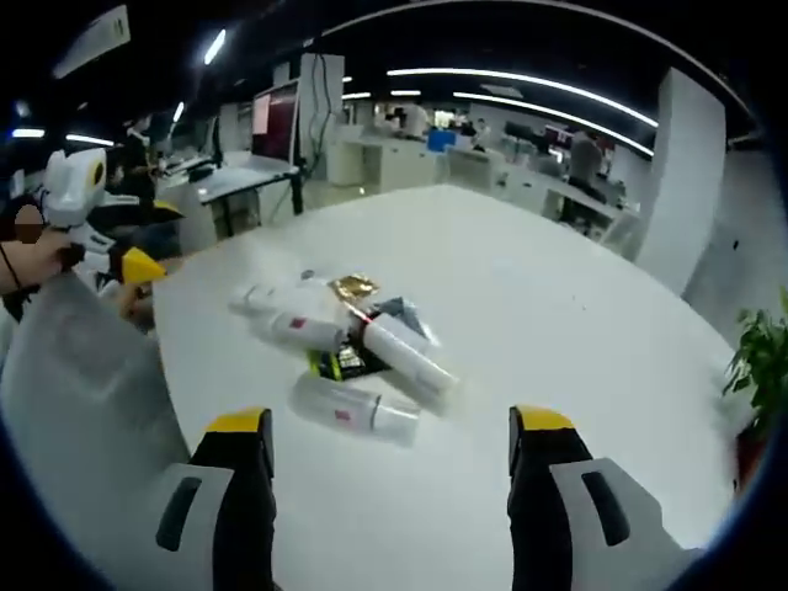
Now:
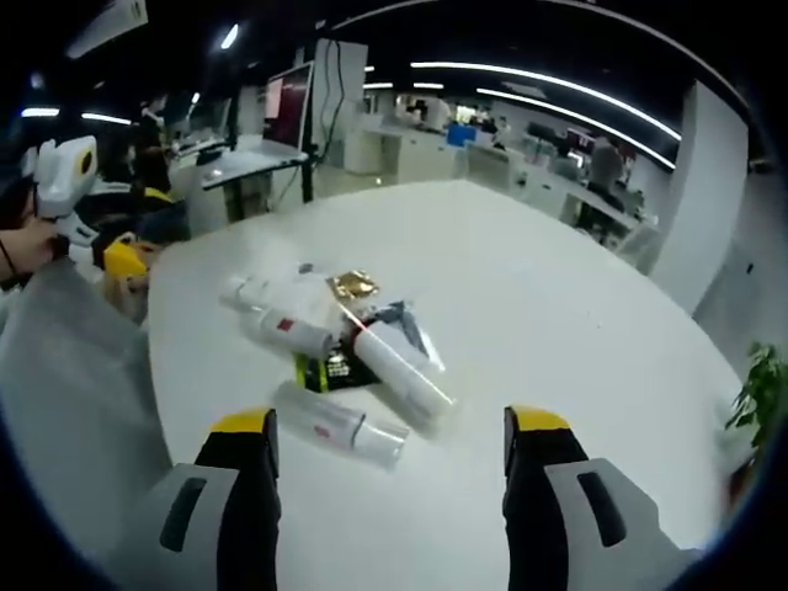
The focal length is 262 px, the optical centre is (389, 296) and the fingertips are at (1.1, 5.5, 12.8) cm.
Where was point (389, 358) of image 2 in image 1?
[395, 346]
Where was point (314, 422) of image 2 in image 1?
[334, 408]
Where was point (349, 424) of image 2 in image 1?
[366, 406]
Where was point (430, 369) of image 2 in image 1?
[432, 351]
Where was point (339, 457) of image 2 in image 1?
[359, 438]
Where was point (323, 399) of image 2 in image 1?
[340, 386]
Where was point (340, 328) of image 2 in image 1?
[348, 323]
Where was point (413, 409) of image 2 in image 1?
[422, 388]
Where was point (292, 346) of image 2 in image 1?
[305, 342]
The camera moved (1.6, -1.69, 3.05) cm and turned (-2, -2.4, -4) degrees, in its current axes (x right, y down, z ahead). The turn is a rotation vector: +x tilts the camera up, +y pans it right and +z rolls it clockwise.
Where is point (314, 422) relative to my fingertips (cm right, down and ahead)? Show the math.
In image 1: (334, 408)
Lens distortion: too large to triangulate
Depth by eye ≈ 20.2 cm
Right of the camera ≈ -6.5 cm
Down from the camera ≈ 11.0 cm
Offset = (right, down, depth) − fingertips = (-6.5, 11.0, 20.2) − (1.1, 5.5, 12.8) = (-7.6, 5.5, 7.4) cm
Between the fingers? no
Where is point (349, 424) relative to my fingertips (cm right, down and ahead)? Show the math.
In image 1: (366, 406)
Lens distortion: too large to triangulate
Depth by eye ≈ 19.8 cm
Right of the camera ≈ -3.4 cm
Down from the camera ≈ 10.7 cm
Offset = (right, down, depth) − fingertips = (-3.4, 10.7, 19.8) − (1.1, 5.5, 12.8) = (-4.5, 5.2, 7.0) cm
Between the fingers? no
